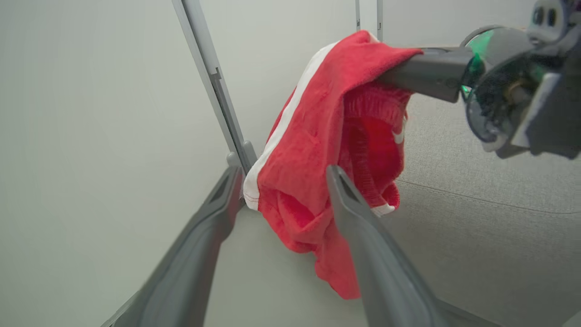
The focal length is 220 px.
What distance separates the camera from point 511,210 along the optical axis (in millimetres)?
266

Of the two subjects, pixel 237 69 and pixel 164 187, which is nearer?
pixel 164 187

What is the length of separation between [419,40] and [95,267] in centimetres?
166.1

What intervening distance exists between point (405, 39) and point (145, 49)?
134.4 cm

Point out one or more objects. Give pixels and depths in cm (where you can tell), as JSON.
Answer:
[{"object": "sofa", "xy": [476, 205], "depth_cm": 28.7}, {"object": "hanging garment", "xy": [318, 136]}]

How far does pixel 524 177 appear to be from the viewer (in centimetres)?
27.8

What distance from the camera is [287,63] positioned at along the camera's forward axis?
0.904 meters

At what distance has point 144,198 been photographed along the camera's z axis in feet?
1.796

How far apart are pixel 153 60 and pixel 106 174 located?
0.282 m

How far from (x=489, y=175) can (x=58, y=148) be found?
0.725 meters

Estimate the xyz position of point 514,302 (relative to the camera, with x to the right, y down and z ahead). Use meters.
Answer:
(0.311, 0.206, 0.289)

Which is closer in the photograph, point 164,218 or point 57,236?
point 57,236

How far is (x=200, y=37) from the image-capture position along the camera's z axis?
0.601 metres

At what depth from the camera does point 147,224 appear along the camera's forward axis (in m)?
0.565

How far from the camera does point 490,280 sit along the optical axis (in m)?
0.295

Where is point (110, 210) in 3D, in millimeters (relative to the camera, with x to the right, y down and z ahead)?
(-413, 125, 492)

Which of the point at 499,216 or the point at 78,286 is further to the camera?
the point at 78,286

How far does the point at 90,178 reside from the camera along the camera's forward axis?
45.2 centimetres
